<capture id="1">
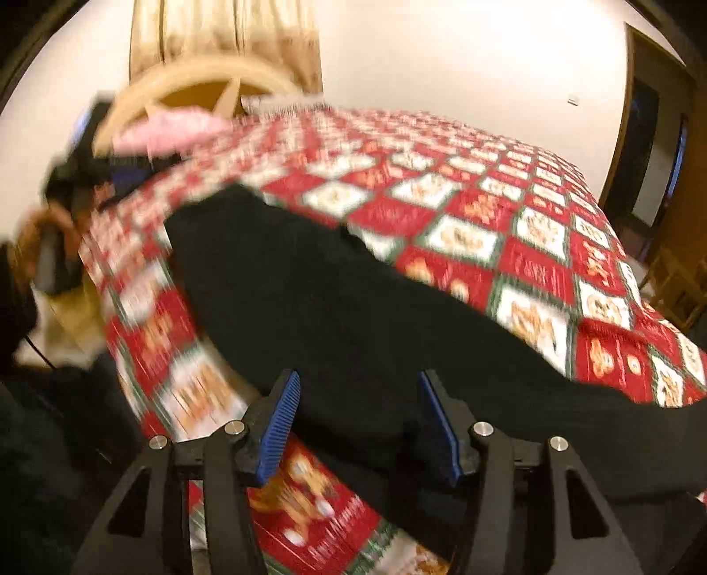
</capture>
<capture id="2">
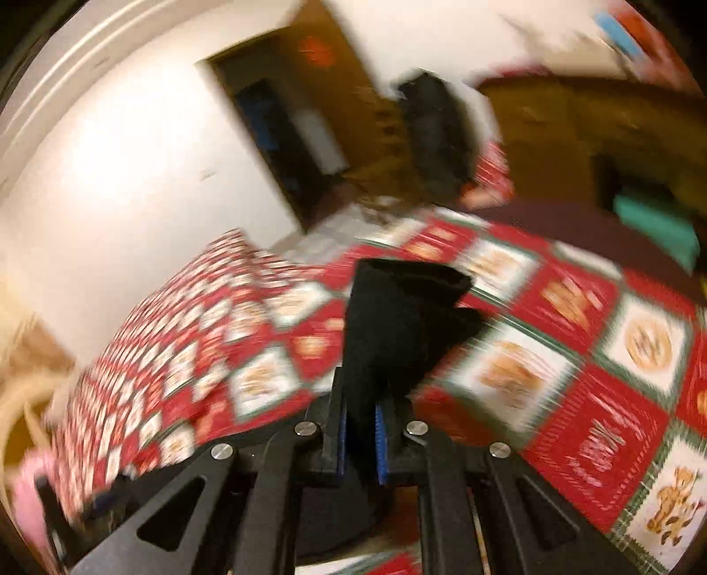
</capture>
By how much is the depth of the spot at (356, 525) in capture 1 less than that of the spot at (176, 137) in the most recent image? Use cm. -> 147.6
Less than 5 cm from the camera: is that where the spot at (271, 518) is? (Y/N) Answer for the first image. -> N.
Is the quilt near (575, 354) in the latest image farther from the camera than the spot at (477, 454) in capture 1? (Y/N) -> Y.
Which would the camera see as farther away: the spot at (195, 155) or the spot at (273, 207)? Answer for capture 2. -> spot at (273, 207)
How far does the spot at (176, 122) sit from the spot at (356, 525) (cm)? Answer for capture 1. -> 138.7
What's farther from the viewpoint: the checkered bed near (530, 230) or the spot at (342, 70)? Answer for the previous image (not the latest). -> spot at (342, 70)
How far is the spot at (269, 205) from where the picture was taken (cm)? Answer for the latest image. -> 227.7
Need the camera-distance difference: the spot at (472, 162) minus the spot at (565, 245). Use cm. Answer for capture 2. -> 114.2
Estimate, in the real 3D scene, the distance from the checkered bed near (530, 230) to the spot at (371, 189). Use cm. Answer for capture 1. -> 24.6
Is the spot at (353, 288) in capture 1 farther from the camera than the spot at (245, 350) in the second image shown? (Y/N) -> N.
